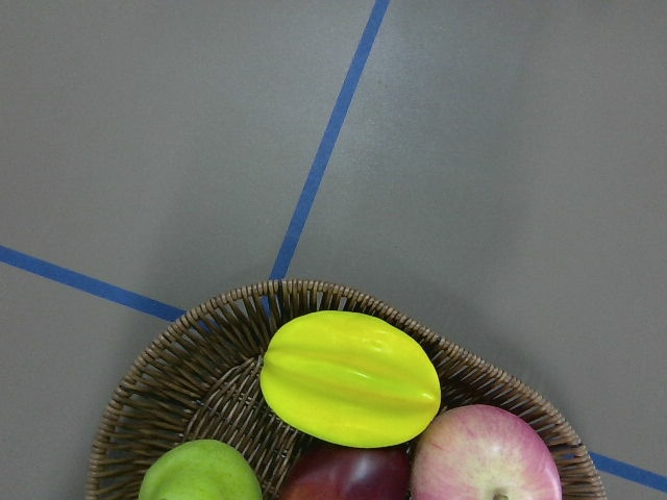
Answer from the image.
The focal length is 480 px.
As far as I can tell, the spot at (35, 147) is 337 millimeters from the camera.
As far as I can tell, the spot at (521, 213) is 352 millimeters from the camera.
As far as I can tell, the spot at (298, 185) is 345 millimeters from the camera.
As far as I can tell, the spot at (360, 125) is 354 millimeters from the camera.
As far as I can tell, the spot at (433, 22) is 370 millimeters from the camera.
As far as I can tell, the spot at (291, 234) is 339 millimeters from the camera.
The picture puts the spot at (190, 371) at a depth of 305 millimeters.
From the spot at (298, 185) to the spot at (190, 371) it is 145 millimeters.
